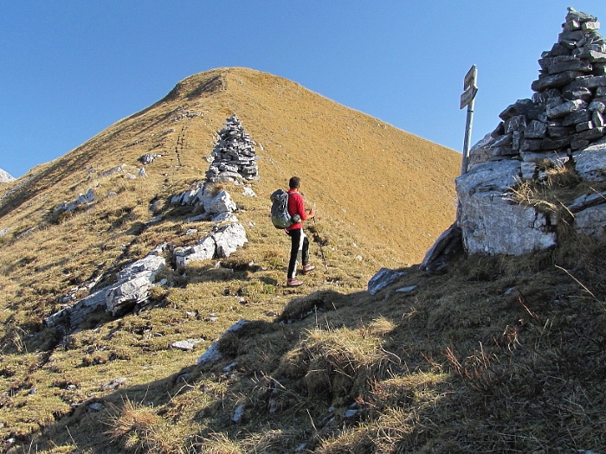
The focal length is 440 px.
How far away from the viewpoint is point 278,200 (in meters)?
12.2

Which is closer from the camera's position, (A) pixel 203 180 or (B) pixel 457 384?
(B) pixel 457 384

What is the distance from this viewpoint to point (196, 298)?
12.0 metres

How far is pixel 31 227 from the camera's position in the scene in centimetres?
2480

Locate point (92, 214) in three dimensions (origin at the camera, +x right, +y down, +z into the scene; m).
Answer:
(-10.77, -0.66, 21.71)

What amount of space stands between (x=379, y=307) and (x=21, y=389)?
7.79 meters

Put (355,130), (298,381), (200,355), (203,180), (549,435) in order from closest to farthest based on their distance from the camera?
(549,435)
(298,381)
(200,355)
(203,180)
(355,130)

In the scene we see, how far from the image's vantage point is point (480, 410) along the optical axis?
14.4 ft

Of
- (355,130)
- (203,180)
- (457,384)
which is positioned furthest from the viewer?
(355,130)

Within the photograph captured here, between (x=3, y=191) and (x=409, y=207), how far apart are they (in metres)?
51.9

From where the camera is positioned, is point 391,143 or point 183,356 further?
point 391,143

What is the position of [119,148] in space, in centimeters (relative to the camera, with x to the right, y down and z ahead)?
(-1772, -760, 4134)

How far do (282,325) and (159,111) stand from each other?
52.8 meters

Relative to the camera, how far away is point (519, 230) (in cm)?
758

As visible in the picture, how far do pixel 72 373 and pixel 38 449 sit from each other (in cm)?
293

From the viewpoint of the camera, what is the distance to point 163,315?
1133 centimetres

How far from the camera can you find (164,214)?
18.8 meters

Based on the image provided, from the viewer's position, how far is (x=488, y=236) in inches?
320

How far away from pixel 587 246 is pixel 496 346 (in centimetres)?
239

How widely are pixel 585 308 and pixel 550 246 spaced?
1.85 meters

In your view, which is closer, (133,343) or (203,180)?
(133,343)

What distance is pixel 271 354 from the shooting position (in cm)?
705

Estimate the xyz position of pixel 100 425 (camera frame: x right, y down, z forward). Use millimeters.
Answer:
(-3221, 3149, 6737)
